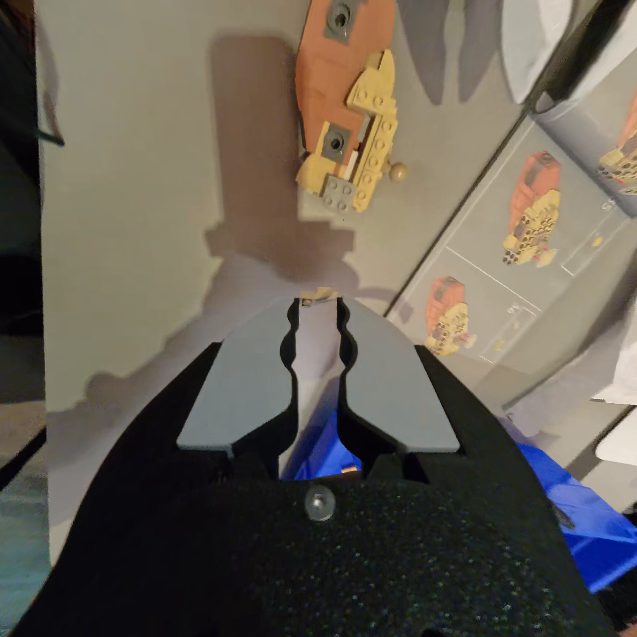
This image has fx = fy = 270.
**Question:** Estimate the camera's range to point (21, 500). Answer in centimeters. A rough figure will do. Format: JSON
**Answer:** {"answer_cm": 133}

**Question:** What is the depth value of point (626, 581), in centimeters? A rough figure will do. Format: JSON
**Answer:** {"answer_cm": 111}

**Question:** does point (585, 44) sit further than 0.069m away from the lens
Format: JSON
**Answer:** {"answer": true}

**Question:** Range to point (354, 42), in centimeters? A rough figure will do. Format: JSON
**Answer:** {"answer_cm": 13}

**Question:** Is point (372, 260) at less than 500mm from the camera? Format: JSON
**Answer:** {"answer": true}

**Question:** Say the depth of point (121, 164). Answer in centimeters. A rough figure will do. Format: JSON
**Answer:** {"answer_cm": 16}

